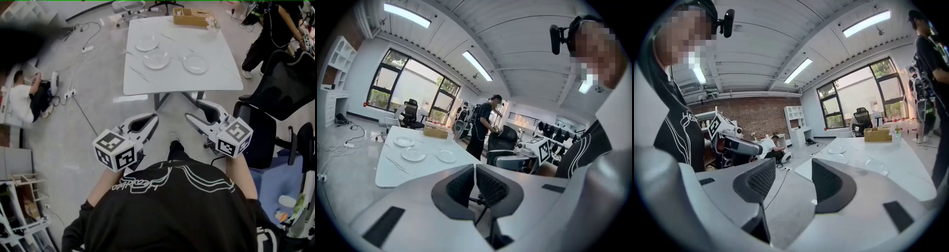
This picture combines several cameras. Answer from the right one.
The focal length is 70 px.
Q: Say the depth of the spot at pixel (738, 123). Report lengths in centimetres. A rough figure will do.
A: 249 centimetres
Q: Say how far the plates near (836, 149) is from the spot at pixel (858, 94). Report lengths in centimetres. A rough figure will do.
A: 311 centimetres
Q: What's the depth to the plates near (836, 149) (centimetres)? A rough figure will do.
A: 57 centimetres
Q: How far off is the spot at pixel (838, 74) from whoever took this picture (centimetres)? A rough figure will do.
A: 247 centimetres
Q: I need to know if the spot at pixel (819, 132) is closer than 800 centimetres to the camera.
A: yes
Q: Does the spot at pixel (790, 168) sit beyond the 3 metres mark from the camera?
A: no
